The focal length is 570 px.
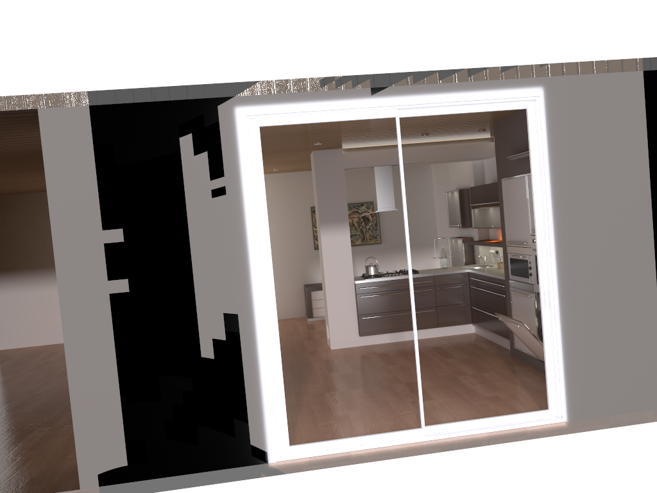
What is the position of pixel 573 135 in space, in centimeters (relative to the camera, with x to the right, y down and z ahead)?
(190, -86, 442)

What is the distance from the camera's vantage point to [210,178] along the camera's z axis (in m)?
4.09

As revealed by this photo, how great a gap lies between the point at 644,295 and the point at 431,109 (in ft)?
7.42

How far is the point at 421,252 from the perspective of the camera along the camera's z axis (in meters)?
10.9

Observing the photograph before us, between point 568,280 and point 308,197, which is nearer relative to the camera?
point 568,280

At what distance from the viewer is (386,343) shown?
7840 mm

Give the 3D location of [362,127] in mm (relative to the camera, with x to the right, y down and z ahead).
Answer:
(357, -1261, 6027)

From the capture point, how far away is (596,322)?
449 centimetres

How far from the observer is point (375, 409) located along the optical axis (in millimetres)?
5176

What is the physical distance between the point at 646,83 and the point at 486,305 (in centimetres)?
354

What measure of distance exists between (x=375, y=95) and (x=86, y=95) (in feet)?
6.73

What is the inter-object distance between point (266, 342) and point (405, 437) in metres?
1.30

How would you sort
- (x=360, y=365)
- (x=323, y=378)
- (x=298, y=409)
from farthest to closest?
(x=360, y=365) → (x=323, y=378) → (x=298, y=409)

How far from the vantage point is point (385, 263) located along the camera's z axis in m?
10.8

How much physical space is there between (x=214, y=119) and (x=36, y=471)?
10.1 ft

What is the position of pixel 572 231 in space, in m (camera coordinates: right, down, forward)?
(1.91, -0.12, 4.45)

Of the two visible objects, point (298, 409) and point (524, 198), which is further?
point (524, 198)

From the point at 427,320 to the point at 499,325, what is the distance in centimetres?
112

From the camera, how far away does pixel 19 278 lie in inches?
394

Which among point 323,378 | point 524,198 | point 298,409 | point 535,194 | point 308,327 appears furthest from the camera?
point 308,327

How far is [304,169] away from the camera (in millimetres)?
10257

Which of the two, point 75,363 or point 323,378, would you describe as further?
point 323,378

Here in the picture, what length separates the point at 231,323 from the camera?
13.6 ft
